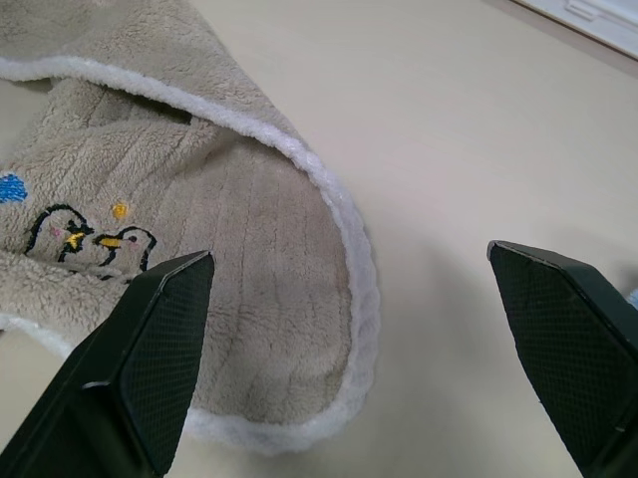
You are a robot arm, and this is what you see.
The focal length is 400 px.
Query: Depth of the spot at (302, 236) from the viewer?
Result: ~0.148 meters
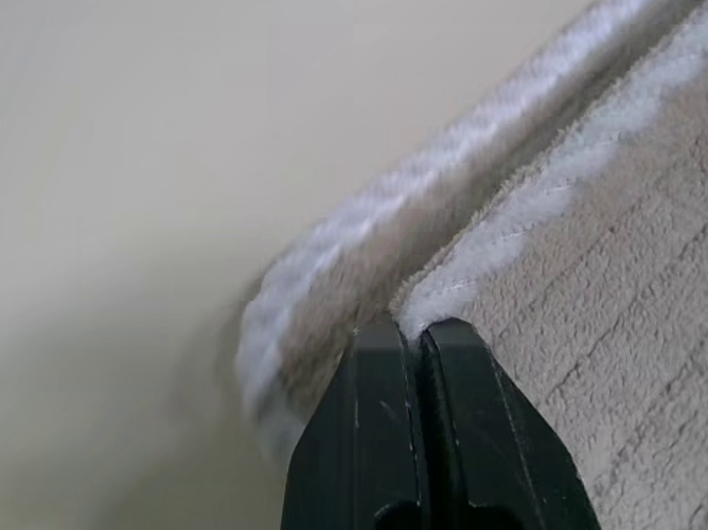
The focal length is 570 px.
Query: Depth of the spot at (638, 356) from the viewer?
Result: ~0.098 meters
